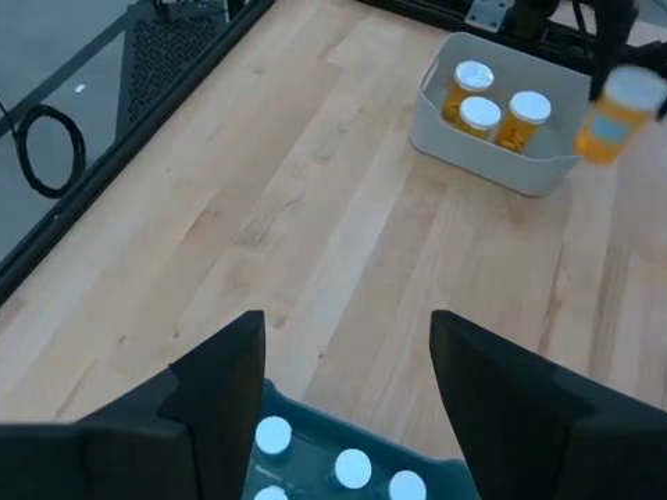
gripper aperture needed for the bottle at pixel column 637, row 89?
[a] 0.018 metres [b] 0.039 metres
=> b
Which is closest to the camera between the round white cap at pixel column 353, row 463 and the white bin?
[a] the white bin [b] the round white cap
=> b
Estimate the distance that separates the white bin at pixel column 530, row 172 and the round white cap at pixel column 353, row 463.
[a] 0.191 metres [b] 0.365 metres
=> b
